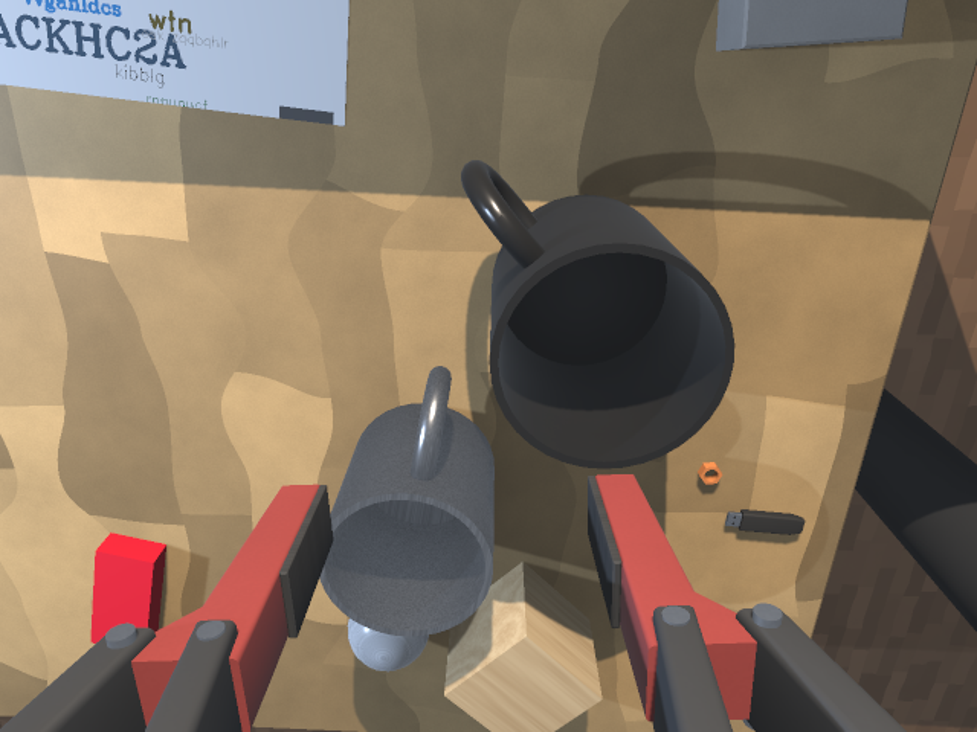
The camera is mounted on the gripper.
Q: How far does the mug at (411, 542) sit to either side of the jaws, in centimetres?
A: Roughly 3.1 centimetres left.
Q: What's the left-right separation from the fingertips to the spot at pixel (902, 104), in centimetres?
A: 17.7 centimetres right, roughly.
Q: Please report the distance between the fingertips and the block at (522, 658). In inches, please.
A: Close to 7.6 inches.
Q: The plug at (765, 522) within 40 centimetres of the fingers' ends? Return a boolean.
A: True
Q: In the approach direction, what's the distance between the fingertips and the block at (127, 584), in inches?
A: I'd say 6.4 inches.
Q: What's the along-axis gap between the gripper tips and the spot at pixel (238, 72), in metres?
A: Approx. 0.158 metres.
